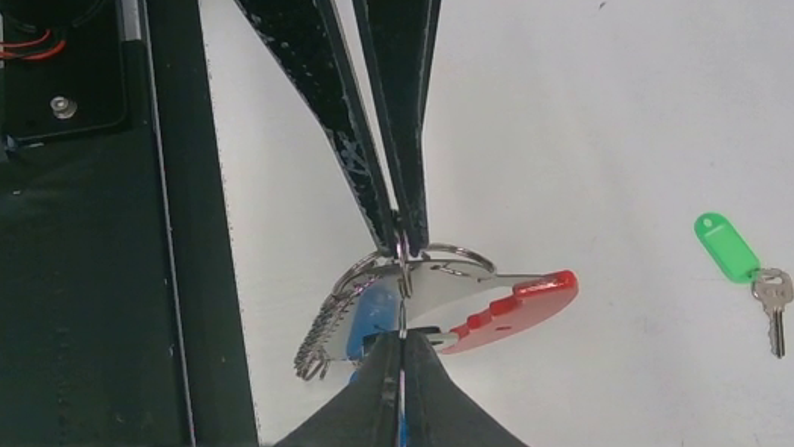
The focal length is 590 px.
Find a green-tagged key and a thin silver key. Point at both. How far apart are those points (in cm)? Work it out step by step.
Green-tagged key: at (717, 234), depth ≈ 35.5 cm
Thin silver key: at (772, 285), depth ≈ 34.9 cm
Gap across the image ≈ 4.3 cm
Depth gap = 35.5 - 34.9 = 0.6 cm
Straight-line distance = √(gap across the image² + depth gap²) = √(4.3² + 0.6²) = 4.3 cm
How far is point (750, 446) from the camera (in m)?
0.32
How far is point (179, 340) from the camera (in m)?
0.33
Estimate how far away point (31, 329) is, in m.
0.32
